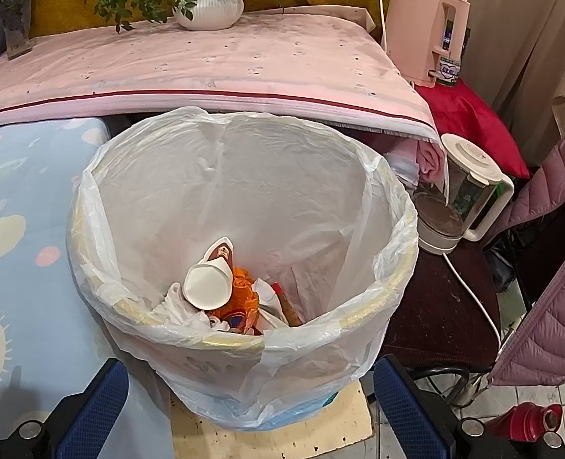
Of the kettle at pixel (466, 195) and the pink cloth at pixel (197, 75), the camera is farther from the kettle.
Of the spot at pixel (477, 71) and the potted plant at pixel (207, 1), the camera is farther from the spot at pixel (477, 71).
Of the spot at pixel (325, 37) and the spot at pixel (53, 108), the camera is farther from the spot at pixel (325, 37).
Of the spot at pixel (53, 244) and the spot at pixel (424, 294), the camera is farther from the spot at pixel (424, 294).
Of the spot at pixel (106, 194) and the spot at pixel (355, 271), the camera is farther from the spot at pixel (355, 271).
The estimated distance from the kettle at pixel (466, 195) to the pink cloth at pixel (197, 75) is 47.4 centimetres.
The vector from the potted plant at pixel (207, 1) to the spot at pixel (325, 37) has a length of 26.7 centimetres.
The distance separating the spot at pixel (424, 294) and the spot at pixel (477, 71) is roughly 78.1 centimetres.
